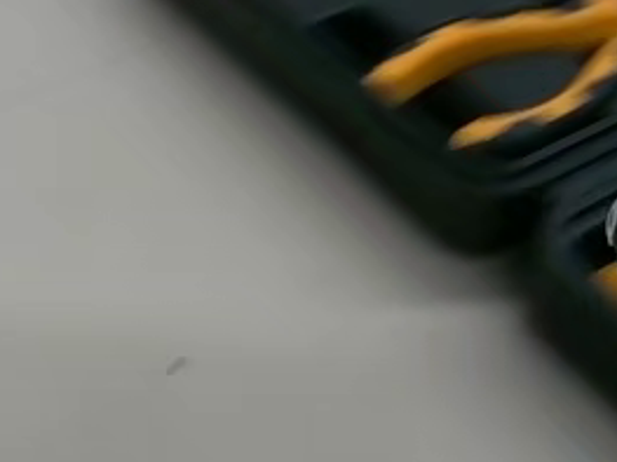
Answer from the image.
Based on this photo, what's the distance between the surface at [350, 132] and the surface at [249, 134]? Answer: 34 millimetres
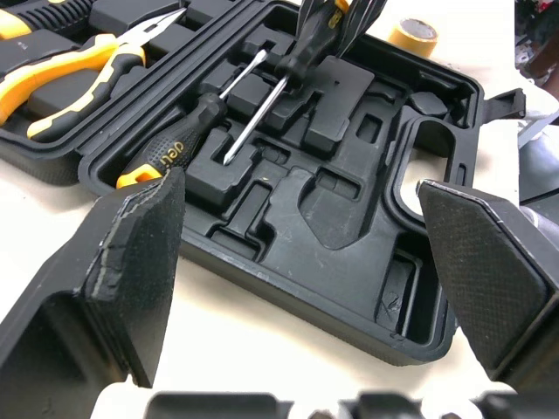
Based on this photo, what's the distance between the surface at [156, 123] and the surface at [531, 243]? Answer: 190 millimetres
